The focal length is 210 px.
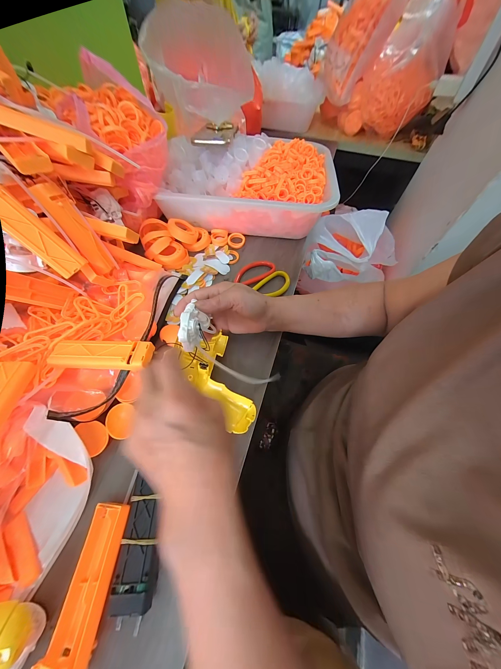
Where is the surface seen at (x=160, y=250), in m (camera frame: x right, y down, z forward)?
(-0.161, -0.151, 0.384)

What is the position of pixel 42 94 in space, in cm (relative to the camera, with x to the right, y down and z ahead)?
(-34.4, -39.5, 35.5)

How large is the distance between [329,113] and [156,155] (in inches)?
32.12

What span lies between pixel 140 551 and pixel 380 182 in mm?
1137

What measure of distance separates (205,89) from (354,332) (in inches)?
20.42

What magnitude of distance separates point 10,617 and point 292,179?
0.632m

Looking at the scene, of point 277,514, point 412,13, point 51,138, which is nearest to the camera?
point 51,138

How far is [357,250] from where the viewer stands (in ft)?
2.276

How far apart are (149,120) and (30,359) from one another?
1.557 feet

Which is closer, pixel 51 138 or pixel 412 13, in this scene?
pixel 51 138

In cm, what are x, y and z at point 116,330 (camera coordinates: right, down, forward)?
(-18.4, -0.5, 29.6)

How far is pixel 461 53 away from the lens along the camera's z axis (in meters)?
0.586

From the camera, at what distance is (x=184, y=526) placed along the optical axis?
5.34 inches

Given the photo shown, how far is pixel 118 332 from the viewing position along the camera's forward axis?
0.295 m

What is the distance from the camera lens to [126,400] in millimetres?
268

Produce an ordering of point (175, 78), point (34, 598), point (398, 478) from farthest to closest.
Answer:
point (175, 78), point (34, 598), point (398, 478)

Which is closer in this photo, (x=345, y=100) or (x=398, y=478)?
(x=398, y=478)

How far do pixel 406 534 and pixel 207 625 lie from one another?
5.06 inches

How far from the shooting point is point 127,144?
1.084 ft

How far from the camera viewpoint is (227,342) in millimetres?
314

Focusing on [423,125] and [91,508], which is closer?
[91,508]

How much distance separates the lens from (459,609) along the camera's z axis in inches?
4.35

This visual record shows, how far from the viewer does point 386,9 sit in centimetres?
58.6
